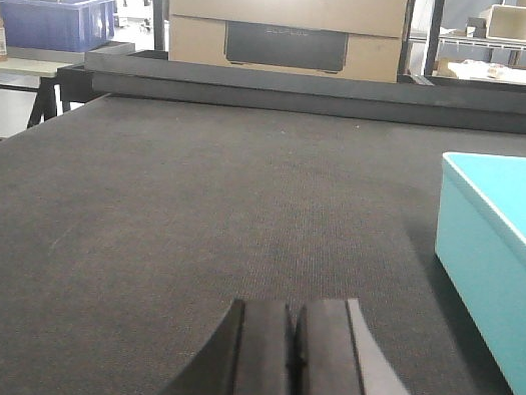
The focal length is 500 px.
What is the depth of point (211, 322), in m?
0.364
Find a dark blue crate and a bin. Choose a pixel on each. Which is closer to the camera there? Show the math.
Dark blue crate: pixel (51, 19), depth: about 151.9 cm
Bin: pixel (522, 274), depth: about 30.5 cm
Comparison: 30.5 < 151.9
Closer to the camera: bin
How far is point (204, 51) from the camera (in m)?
1.011
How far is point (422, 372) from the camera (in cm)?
33.3
